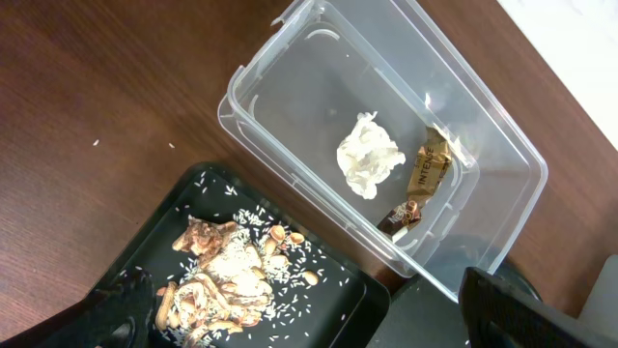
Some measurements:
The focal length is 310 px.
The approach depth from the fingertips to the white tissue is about 25.1 cm.
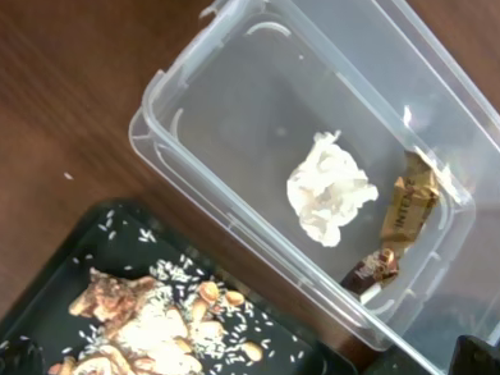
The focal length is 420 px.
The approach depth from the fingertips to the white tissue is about 25.0 cm.
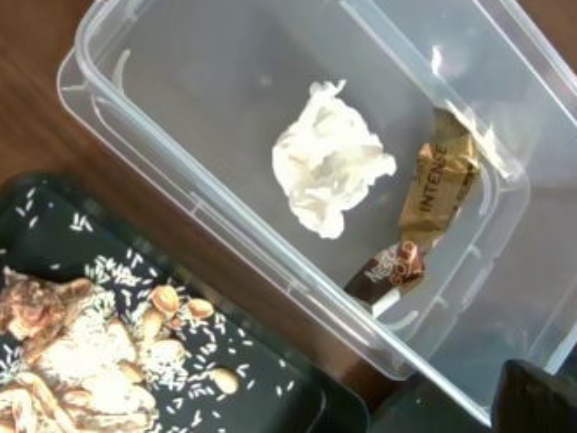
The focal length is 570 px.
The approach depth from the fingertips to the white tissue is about 25.0 cm.
